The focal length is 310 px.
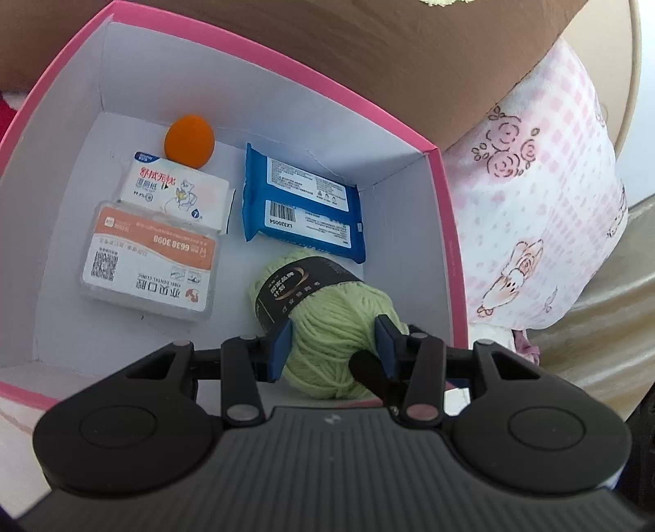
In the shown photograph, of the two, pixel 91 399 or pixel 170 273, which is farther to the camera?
pixel 170 273

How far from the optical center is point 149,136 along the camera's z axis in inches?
7.95

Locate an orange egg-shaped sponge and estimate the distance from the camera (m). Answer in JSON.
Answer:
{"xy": [189, 141], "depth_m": 0.191}

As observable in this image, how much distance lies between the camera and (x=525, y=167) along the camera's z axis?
27.8 centimetres

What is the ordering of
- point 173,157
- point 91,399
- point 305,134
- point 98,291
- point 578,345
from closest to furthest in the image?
point 91,399 < point 98,291 < point 173,157 < point 305,134 < point 578,345

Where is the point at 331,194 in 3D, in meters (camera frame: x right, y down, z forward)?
(0.000, -0.056, 0.285)

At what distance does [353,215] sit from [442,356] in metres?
0.223

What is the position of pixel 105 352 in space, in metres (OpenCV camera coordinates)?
(-0.141, 0.062, 0.144)

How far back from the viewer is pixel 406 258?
0.261 m

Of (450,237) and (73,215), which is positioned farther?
(450,237)

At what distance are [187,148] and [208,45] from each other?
76 mm

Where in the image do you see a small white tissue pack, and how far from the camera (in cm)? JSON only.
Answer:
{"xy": [176, 190], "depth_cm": 18.9}

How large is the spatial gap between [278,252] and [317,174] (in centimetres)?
9.5

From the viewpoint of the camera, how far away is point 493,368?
0.074 metres

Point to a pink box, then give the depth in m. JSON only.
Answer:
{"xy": [448, 262], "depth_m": 0.229}

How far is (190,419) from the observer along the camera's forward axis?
54 mm

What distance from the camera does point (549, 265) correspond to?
406 millimetres

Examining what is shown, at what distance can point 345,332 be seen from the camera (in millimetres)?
139

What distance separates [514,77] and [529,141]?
7.8 cm

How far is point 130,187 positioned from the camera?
0.553 ft
